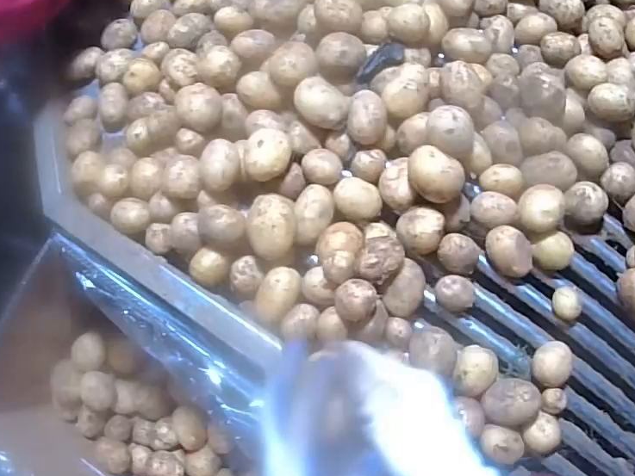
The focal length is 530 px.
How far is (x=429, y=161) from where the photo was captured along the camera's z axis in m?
0.455

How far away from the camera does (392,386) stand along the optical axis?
1.063 ft

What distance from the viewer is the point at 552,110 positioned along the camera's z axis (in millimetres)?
495

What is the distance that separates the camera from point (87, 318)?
68.7 centimetres

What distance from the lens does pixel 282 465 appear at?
321mm

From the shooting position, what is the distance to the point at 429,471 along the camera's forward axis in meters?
0.287

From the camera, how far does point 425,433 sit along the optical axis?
30.2cm

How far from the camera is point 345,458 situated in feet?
1.033

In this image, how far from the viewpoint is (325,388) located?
0.327 metres
